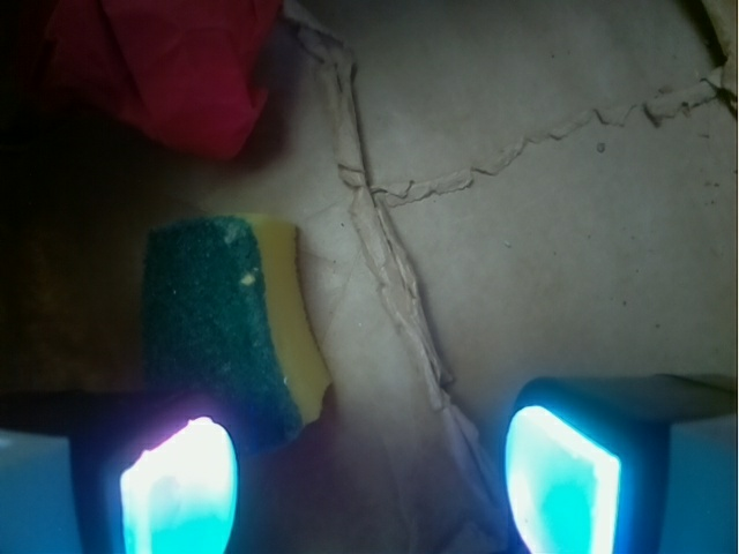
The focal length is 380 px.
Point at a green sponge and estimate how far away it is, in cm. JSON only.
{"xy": [223, 328], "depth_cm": 7.8}
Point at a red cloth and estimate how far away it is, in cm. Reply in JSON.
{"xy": [162, 68], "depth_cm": 6.9}
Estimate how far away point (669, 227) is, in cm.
9.0
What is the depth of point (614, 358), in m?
0.092
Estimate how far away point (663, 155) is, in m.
0.090
